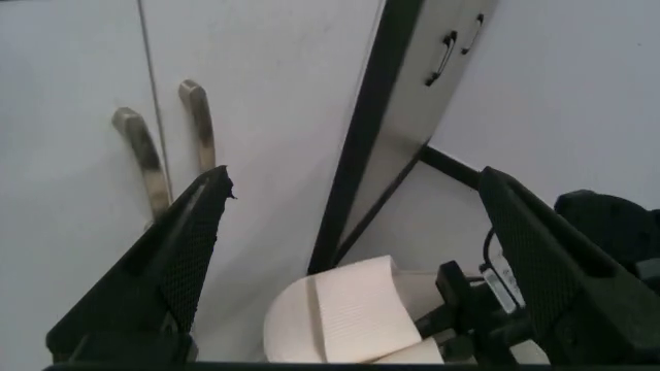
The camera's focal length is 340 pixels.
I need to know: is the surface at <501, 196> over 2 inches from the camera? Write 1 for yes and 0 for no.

1

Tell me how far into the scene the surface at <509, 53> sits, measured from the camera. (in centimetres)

84.6 centimetres

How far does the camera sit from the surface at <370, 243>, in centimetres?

93.9 centimetres

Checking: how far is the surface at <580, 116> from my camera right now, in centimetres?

84.5 centimetres

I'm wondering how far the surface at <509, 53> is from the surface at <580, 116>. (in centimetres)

24.2 centimetres

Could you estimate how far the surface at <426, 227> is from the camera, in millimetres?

1014 millimetres

